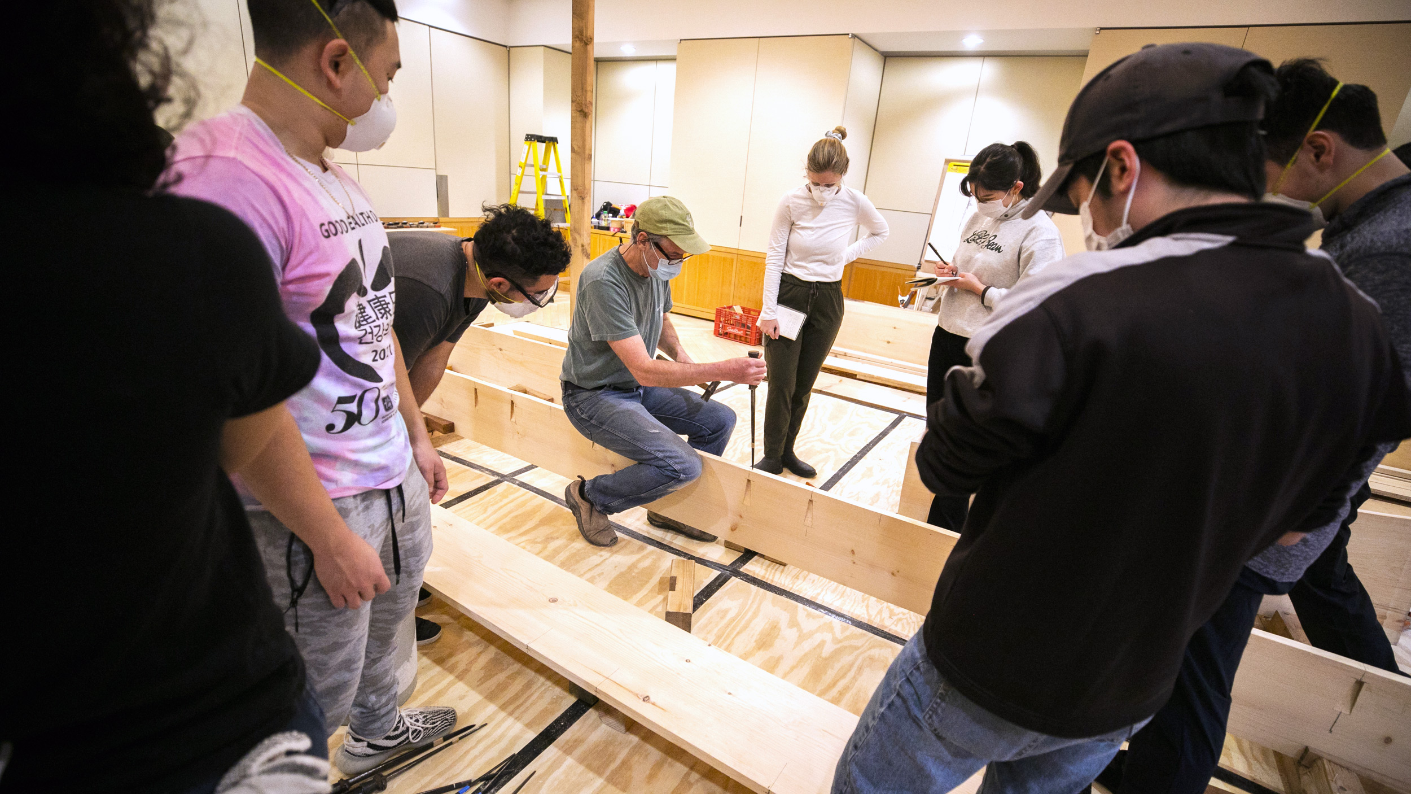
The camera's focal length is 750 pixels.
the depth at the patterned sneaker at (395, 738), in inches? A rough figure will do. The patterned sneaker at (395, 738) sits about 58 in away.
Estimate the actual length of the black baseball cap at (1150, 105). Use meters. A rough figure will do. It measures roughly 0.32 m.
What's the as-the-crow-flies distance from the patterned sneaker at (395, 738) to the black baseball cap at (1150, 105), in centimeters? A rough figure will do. Around 161 cm.
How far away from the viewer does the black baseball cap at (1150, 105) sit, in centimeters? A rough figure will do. Approximately 85 cm.
